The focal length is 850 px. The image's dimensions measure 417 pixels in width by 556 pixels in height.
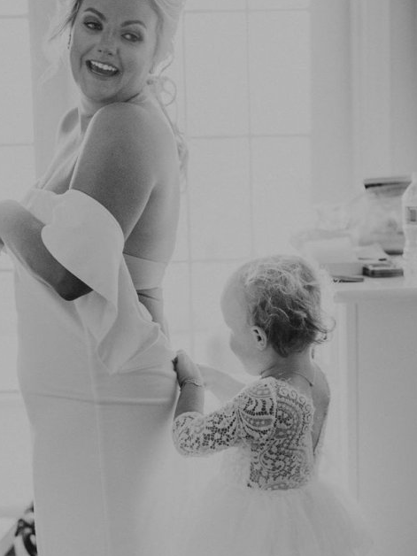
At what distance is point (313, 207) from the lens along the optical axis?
2299 millimetres

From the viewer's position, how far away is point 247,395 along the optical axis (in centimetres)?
132

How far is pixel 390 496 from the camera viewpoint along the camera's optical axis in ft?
5.29

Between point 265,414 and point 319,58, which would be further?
point 319,58

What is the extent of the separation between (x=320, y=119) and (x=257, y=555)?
1549 millimetres

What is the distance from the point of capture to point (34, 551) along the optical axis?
2413mm

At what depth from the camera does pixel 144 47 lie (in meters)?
1.41

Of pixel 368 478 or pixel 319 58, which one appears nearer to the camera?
pixel 368 478

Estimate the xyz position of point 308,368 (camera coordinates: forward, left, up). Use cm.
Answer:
(139, -16, -15)

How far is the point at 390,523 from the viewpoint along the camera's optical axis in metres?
1.61

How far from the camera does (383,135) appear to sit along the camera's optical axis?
2484 millimetres

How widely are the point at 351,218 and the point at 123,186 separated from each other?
3.39 ft

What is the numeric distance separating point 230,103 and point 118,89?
1.17 meters

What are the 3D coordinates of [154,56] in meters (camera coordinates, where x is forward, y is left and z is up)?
(1.45, 0.09, 0.38)

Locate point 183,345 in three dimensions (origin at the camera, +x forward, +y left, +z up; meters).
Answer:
(2.66, 0.08, -0.21)

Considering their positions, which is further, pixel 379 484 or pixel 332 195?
pixel 332 195

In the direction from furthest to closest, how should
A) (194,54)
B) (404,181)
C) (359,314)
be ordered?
(194,54) > (404,181) > (359,314)

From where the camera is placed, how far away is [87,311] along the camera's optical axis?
1.35 meters

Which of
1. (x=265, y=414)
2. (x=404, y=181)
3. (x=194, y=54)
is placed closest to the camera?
(x=265, y=414)

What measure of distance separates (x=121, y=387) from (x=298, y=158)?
1.36 m

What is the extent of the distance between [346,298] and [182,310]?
1.13 m

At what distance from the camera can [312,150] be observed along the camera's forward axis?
2537 millimetres

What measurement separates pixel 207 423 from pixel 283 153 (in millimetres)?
1380
